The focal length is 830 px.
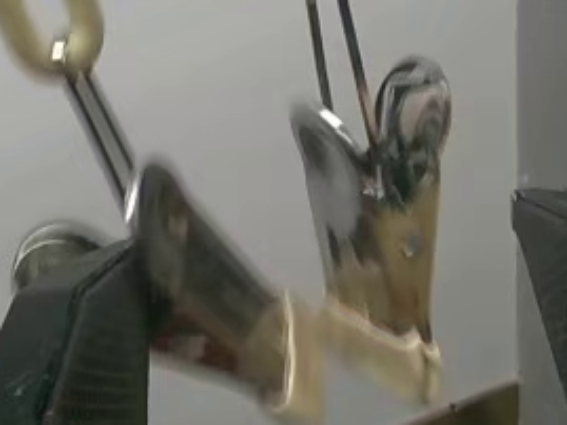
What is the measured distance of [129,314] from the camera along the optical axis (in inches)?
3.70

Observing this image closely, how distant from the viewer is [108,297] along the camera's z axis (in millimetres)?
87

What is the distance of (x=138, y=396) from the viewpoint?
9.0 centimetres

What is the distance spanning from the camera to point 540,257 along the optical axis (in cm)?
10.1

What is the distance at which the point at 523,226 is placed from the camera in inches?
4.22

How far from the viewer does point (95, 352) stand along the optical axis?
0.079 metres

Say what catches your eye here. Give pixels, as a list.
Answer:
- grey metal clip (376,205)

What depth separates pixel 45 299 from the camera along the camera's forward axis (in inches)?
3.24
